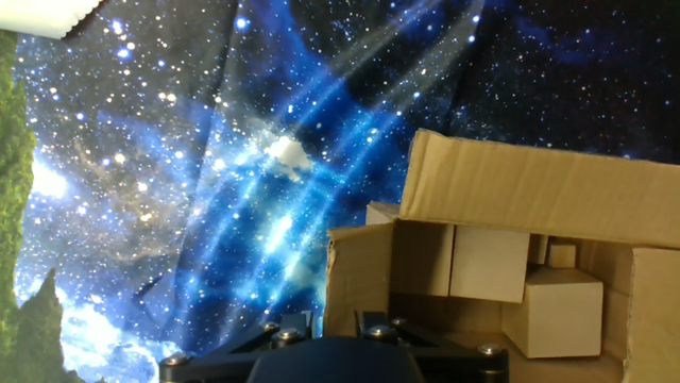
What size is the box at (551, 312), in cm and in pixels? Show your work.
Physical size ~ 7.7 cm
Edge pixels: (502, 312), (601, 312)
Apparent size = 601 - 502 = 99 px
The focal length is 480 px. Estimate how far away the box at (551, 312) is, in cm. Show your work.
Depth = focal length * physical size / apparent size = 480 * 7.7 / 99 = 37.3 cm
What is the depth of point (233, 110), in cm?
42.2
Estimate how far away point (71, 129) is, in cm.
41.6
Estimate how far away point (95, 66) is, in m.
0.414
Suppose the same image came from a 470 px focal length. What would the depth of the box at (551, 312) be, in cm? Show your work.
Depth = focal length * physical size / apparent size = 470 * 7.7 / 99 = 36.6 cm
